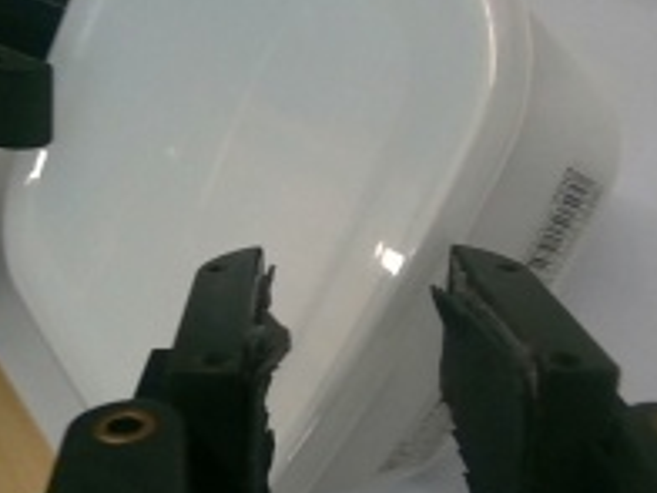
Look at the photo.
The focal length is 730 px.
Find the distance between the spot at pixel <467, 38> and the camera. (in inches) 4.7 in
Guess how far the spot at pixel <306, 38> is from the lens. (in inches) 5.9 in
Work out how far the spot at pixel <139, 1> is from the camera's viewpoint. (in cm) 18.4 cm
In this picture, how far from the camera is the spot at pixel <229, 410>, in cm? 7.2 cm
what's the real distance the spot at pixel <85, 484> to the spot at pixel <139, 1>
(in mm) 152 mm
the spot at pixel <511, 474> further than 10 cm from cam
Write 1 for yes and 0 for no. 0
